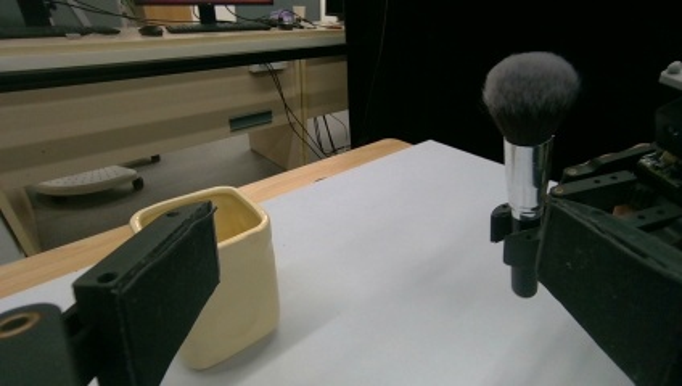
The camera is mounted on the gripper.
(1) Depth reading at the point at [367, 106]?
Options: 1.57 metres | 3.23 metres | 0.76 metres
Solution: 1.57 metres
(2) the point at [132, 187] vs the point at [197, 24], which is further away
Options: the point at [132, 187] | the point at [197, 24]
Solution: the point at [132, 187]
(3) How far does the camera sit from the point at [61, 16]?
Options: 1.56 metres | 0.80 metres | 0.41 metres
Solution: 1.56 metres
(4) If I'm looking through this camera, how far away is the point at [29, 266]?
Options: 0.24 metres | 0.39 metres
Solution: 0.39 metres
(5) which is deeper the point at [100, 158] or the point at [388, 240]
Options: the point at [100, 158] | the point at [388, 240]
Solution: the point at [100, 158]
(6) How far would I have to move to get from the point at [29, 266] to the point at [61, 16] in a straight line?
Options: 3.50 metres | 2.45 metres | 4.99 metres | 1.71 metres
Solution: 1.71 metres
